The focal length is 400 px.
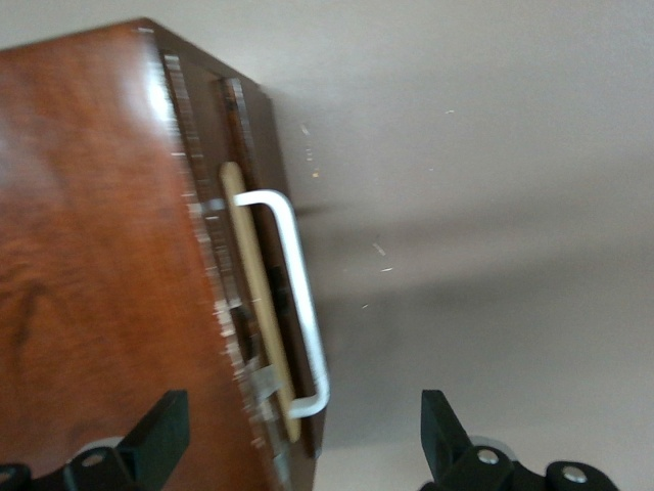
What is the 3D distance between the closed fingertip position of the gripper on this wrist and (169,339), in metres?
0.101

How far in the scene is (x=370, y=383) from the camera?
45.9 cm

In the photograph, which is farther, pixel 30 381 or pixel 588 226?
pixel 588 226

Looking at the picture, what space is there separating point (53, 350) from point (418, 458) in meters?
0.419

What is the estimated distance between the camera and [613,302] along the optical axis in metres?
0.417

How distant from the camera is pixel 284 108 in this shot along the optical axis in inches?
15.20

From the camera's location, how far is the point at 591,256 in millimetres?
406

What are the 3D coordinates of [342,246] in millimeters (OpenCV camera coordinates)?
(13, -4, 419)

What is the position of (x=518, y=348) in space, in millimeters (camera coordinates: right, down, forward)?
(209, 109, 437)

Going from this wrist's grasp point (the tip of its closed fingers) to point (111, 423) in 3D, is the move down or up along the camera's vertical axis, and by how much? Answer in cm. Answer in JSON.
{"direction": "down", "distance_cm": 4.5}

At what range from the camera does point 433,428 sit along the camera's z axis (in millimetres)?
128

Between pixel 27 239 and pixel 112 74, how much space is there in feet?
0.336

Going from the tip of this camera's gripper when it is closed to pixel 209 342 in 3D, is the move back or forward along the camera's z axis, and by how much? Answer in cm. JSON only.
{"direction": "forward", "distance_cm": 5.9}

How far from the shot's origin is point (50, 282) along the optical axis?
0.219 metres

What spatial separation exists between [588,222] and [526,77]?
0.157m

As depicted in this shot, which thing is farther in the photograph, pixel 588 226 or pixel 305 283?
pixel 588 226

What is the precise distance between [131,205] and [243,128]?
10.0cm

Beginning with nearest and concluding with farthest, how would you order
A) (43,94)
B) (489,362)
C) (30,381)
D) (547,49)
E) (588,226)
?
(43,94), (30,381), (547,49), (588,226), (489,362)

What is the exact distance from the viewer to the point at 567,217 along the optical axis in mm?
397

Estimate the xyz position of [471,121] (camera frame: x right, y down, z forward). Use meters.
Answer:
(0.136, -0.124, 0.379)

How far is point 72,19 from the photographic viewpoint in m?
0.374

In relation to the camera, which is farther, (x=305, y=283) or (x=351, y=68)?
(x=351, y=68)

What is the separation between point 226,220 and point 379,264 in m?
0.233

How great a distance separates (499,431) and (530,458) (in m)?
0.056

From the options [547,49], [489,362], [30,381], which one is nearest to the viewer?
[30,381]

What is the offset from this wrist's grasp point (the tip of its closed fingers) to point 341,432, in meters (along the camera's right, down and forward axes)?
(0.024, 0.159, 0.314)

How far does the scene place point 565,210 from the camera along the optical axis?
395 millimetres
